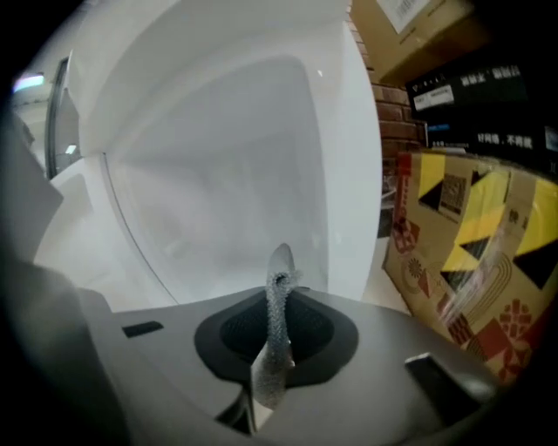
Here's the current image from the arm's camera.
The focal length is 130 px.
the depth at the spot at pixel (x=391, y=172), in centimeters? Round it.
Approximately 31 centimeters.

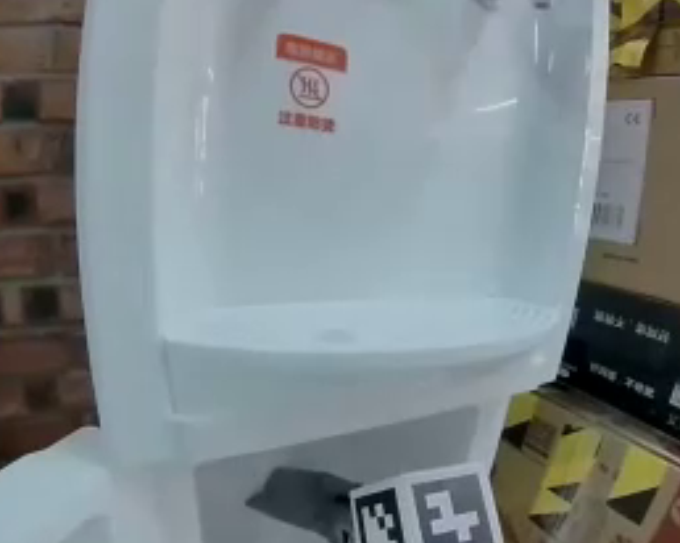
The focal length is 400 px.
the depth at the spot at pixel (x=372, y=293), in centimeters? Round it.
Approximately 21 centimeters.

